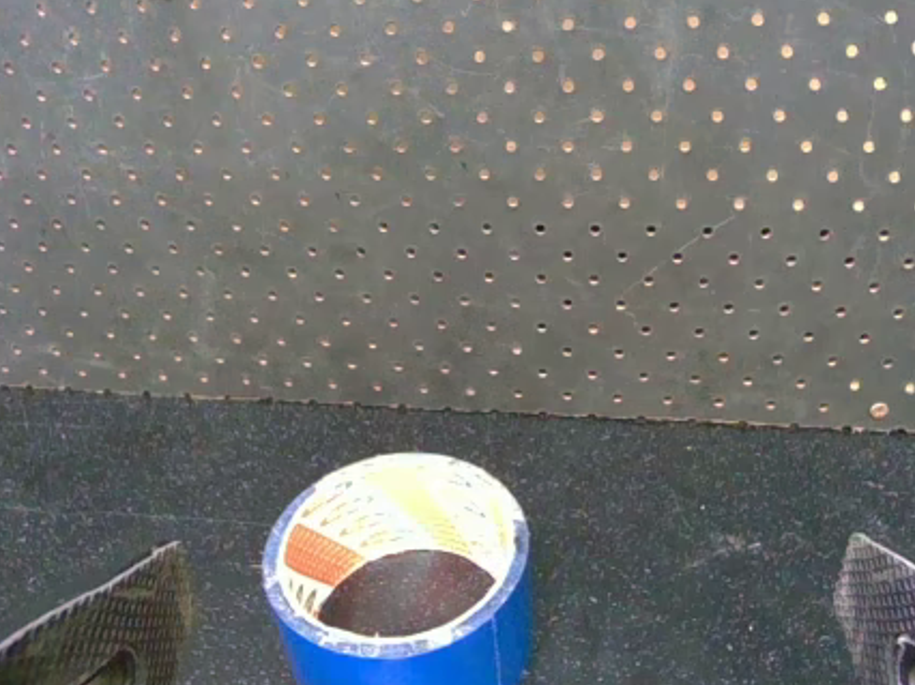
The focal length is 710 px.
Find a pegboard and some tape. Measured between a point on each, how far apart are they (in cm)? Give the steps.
Pegboard: at (761, 183), depth ≈ 30.6 cm
Tape: at (398, 544), depth ≈ 29.5 cm
Offset across the image ≈ 21.9 cm
Depth offset = 30.6 - 29.5 = 1.1 cm
Total distance = sqrt(offset across the image^2 + depth offset^2) = sqrt(21.9^2 + 1.1^2) = 21.9 cm
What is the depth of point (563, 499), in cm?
32.2
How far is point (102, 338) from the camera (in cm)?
39.7
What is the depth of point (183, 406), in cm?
39.9
